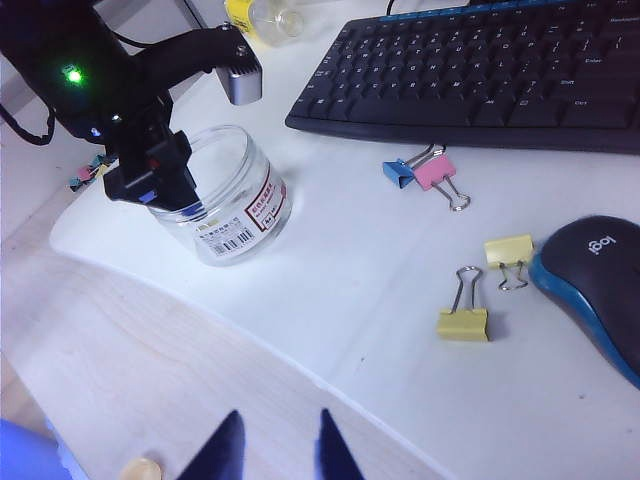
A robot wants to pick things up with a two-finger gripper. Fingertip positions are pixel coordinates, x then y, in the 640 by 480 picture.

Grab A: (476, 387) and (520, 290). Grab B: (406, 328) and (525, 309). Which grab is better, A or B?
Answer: B

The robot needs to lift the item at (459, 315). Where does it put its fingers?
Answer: [[443, 375], [482, 281]]

